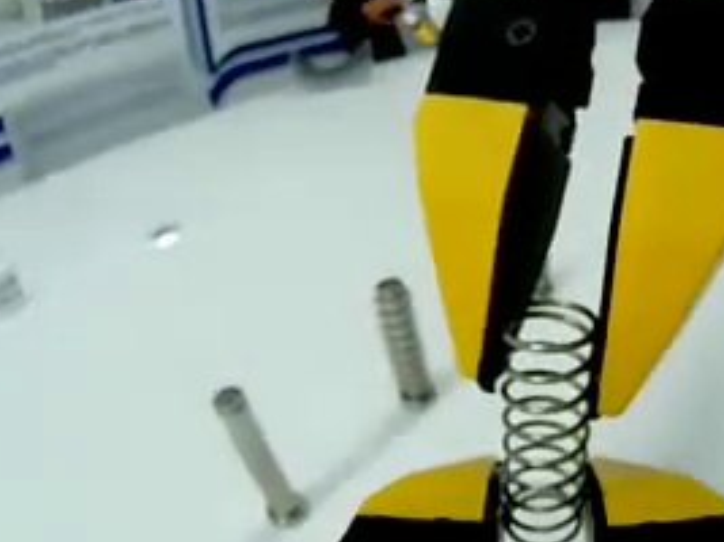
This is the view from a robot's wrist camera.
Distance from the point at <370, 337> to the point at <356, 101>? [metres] It comes to 0.706 m.
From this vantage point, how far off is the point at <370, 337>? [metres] Depth: 0.303 m.
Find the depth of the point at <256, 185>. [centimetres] The depth is 59.2 cm.
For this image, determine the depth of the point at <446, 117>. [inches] About 3.6 in from the camera.
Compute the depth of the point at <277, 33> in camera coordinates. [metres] That's 2.325 m.
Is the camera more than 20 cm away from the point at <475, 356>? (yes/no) no
